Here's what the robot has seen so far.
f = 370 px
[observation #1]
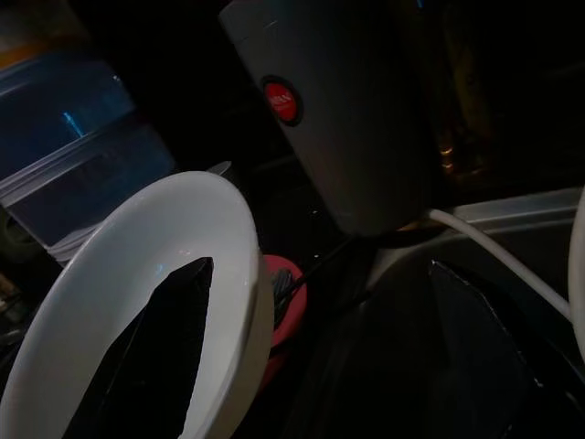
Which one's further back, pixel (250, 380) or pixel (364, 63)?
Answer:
Pixel (364, 63)
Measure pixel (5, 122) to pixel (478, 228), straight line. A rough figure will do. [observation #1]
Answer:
20 inches
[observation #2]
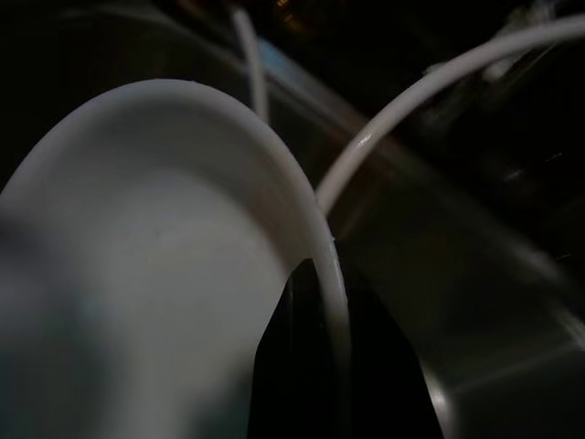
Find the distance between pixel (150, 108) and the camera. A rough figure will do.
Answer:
4 inches
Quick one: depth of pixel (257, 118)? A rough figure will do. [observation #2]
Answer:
4 inches
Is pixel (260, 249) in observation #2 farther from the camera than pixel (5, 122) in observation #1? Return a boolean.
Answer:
False
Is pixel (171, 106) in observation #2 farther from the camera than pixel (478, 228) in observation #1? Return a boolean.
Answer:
False
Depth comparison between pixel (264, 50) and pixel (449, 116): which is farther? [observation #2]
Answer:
Pixel (449, 116)
